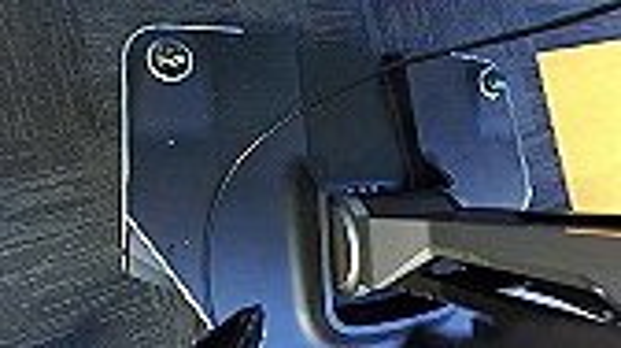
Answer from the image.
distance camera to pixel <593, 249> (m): 0.21
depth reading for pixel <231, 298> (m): 0.39
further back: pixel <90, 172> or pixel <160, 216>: pixel <90, 172>
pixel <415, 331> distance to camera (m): 0.45
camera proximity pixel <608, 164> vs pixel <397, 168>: pixel <397, 168>
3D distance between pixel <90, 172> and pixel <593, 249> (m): 0.72
